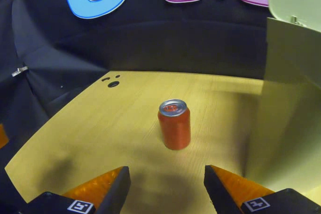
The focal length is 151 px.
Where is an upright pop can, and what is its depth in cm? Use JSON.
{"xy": [174, 124], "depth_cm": 27.5}
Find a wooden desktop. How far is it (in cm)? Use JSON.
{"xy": [89, 129], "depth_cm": 44.5}
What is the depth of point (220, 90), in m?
0.490
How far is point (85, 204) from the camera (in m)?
0.065
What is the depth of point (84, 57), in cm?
66.2
